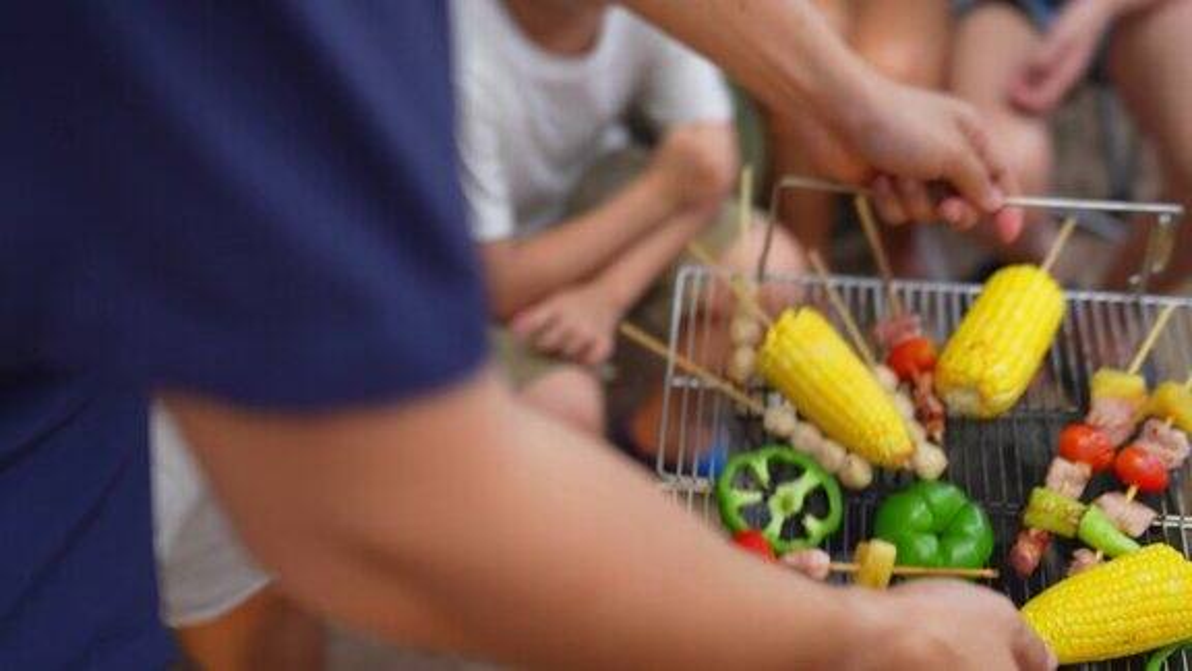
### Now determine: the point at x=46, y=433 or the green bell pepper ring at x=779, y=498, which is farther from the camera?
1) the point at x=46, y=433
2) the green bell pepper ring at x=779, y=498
2) the green bell pepper ring at x=779, y=498

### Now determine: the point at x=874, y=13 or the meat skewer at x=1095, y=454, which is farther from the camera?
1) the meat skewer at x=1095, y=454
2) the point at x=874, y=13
2) the point at x=874, y=13

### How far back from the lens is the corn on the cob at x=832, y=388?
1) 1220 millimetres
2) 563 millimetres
1) 1220 millimetres

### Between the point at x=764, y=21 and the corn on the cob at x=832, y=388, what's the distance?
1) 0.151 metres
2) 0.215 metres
2) 0.215 metres

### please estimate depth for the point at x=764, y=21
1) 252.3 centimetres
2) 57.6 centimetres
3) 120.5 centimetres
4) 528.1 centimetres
3) 120.5 centimetres

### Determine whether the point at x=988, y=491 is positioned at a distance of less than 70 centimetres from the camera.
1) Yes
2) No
2) No

